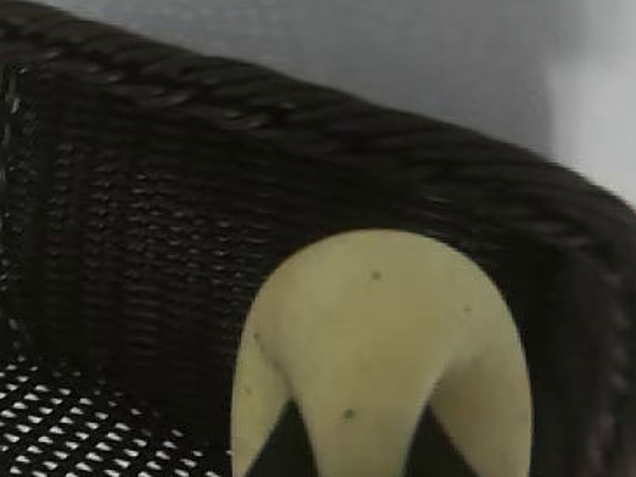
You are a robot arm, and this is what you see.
Compute the depth of the surface at (551, 212) in camera coordinates. Tell me briefly. 7.2 inches, roughly.
How far away does the surface at (187, 89) sit from the point where this was shot? Tell me briefly. Depth: 8.5 inches.
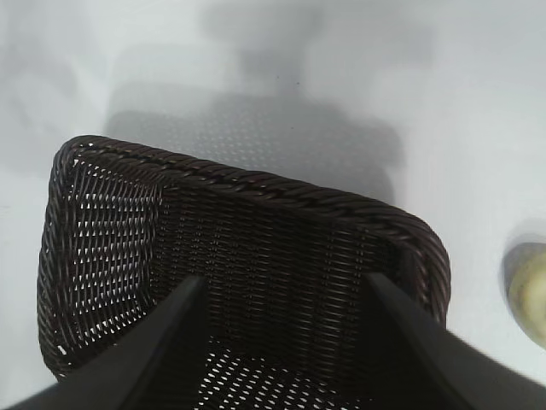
Compute the depth of the surface at (326, 163) in camera coordinates. Tell me briefly. 13.4 inches, roughly.
How far away does the surface at (327, 214) sit from the point where this was shot? Tell me briefly. Depth: 9.2 inches.
